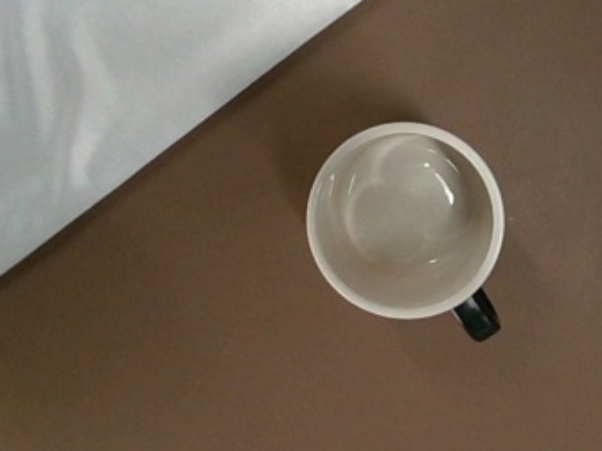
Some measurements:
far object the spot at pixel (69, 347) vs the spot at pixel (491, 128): spot at pixel (69, 347)
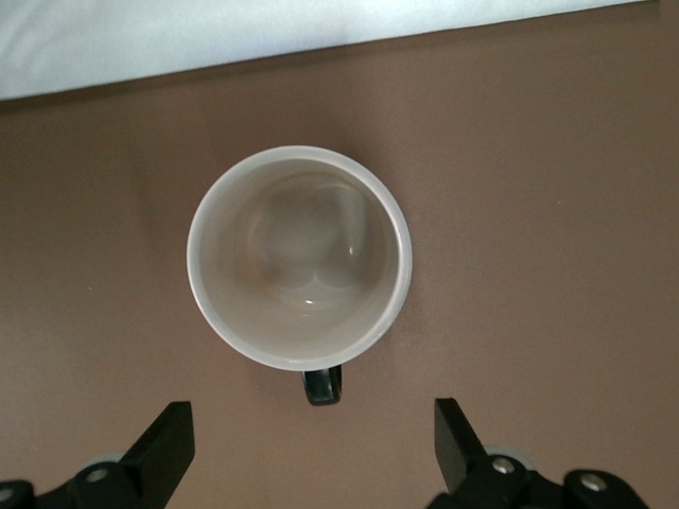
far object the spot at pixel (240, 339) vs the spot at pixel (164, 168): spot at pixel (164, 168)
